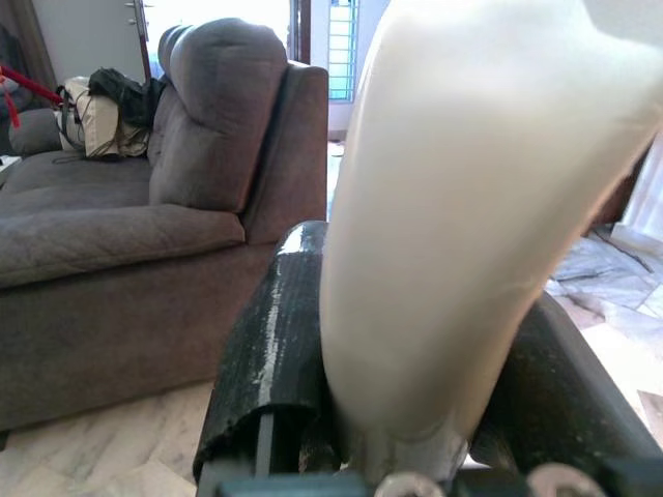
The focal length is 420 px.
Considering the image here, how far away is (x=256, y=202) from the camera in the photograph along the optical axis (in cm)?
87.8

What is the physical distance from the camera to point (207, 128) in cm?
82.4

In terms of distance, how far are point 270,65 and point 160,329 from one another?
0.58m

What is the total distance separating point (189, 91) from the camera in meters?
0.84

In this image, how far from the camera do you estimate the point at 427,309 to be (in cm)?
6.4

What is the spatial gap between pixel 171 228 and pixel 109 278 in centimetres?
14.9

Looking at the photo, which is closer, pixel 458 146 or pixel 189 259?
pixel 458 146

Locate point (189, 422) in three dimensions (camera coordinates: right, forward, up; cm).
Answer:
(-34.5, 101.4, -43.5)

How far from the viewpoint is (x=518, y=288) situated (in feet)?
0.21

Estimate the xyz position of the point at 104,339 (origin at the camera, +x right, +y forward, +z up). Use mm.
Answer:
(-458, 841, -193)

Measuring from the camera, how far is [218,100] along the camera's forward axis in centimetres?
79.7

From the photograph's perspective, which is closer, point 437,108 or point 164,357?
point 437,108

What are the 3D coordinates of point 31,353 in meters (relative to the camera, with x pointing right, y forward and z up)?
(-0.578, 0.806, -0.212)

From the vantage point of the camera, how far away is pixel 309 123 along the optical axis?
2.761 ft

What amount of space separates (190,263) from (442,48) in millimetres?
851

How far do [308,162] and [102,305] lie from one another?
1.627 ft

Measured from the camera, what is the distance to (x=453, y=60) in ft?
0.17

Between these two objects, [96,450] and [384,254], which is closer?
[384,254]

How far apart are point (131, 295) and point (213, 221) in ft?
0.71

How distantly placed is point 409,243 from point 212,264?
2.766 ft

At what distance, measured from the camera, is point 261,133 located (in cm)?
83.6
